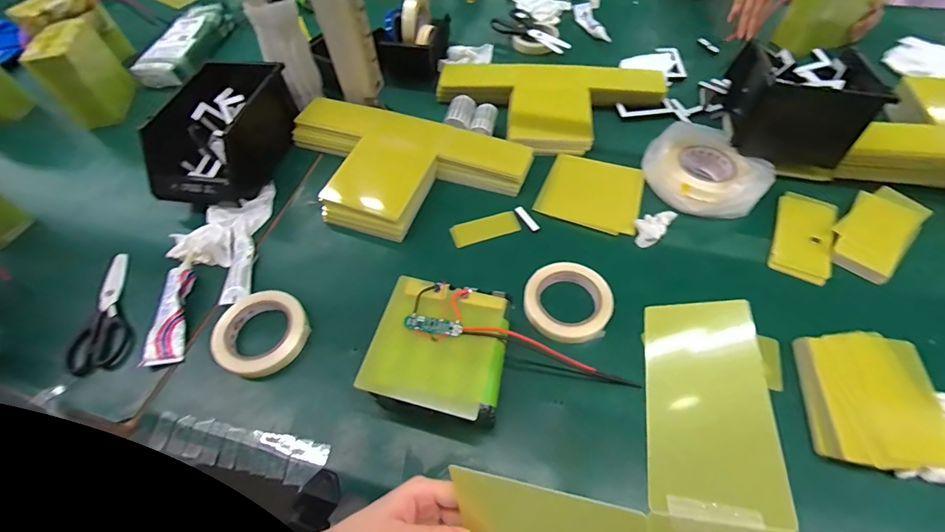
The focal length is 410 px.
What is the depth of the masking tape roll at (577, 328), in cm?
55.5
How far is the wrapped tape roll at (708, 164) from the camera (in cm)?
65.6
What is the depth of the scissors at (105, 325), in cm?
57.0
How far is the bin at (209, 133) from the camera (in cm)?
71.3
